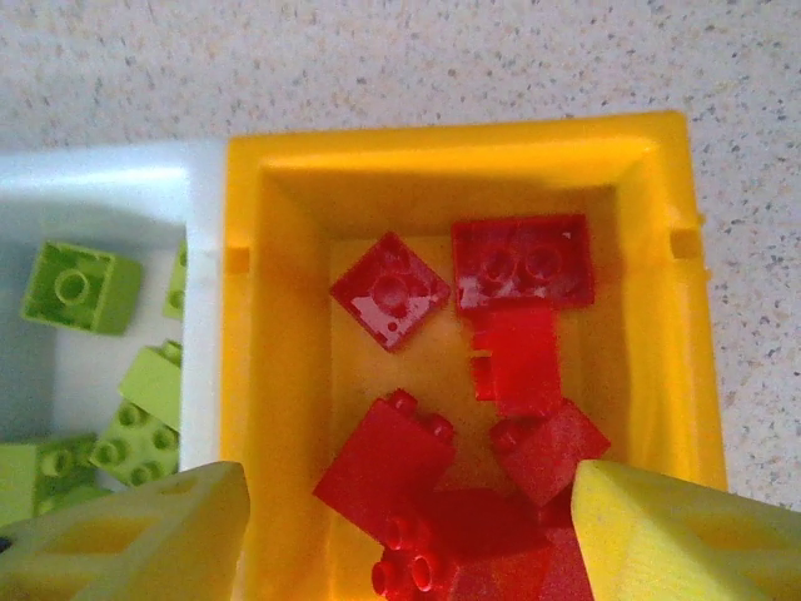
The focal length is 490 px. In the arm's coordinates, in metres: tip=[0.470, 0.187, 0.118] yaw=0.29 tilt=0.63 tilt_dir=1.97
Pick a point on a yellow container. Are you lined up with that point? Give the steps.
Yellow container: pixel (313, 197)
Where the gripper would land if lowered vertically: (425, 446)
Offset right in the picture ≈ -0.032 m
Offset up in the picture ≈ 0.075 m
Picture right, in the arm's axes = (cos(yaw), sin(yaw)) = (cos(0.29), sin(0.29)) = (0.958, 0.286)
Picture up, in the arm's axes = (-sin(yaw), cos(yaw)) = (-0.286, 0.958)
Move = offset right · picture right + offset up · picture up = -0.032 · (0.958, 0.286) + 0.075 · (-0.286, 0.958) = (-0.052, 0.063) m
Target = tip + move = (0.470, 0.187) + (-0.052, 0.063) = (0.418, 0.250) m
Length of the move = √((-0.052)² + 0.063²) = 0.082 m
Lined up (within 0.02 m)? 0.082 ≥ 0.02, so no
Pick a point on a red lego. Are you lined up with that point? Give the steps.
Red lego: pixel (391, 288)
Where the gripper would land if lowered vertically: (425, 446)
Offset right in the picture ≈ -0.012 m
Offset up in the picture ≈ 0.054 m
Picture right, in the arm's axes = (cos(yaw), sin(yaw)) = (cos(0.29), sin(0.29)) = (0.958, 0.286)
Picture up, in the arm's axes = (-sin(yaw), cos(yaw)) = (-0.286, 0.958)
Move = offset right · picture right + offset up · picture up = -0.012 · (0.958, 0.286) + 0.054 · (-0.286, 0.958) = (-0.027, 0.048) m
Target = tip + move = (0.470, 0.187) + (-0.027, 0.048) = (0.443, 0.235) m
Length of the move = √((-0.027)² + 0.048²) = 0.055 m
Lined up (within 0.02 m)? 0.055 ≥ 0.02, so no
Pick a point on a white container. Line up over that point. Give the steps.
White container: pixel (129, 200)
Where the gripper would land if lowered vertically: (425, 446)
Offset right in the picture ≈ -0.091 m
Offset up in the picture ≈ 0.076 m
Picture right, in the arm's axes = (cos(yaw), sin(yaw)) = (cos(0.29), sin(0.29)) = (0.958, 0.286)
Picture up, in the arm's axes = (-sin(yaw), cos(yaw)) = (-0.286, 0.958)
Move = offset right · picture right + offset up · picture up = -0.091 · (0.958, 0.286) + 0.076 · (-0.286, 0.958) = (-0.109, 0.047) m
Target = tip + move = (0.470, 0.187) + (-0.109, 0.047) = (0.361, 0.234) m
Length of the move = √((-0.109)² + 0.047²) = 0.119 m
Already lined up (within 0.02 m)? 0.119 ≥ 0.02, so no
